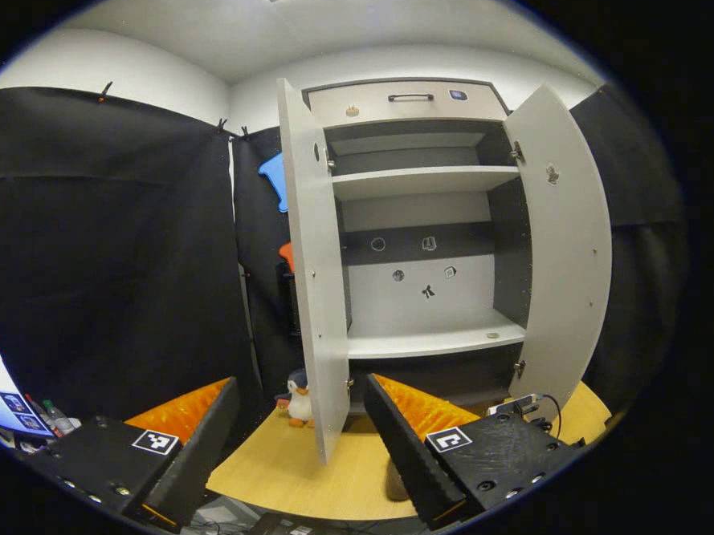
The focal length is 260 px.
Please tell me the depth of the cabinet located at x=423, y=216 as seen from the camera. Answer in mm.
roughly 799 mm
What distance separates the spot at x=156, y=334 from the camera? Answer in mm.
roughly 637 mm
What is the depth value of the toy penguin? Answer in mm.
roughly 668 mm
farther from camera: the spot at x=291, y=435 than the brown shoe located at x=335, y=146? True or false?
not in this picture
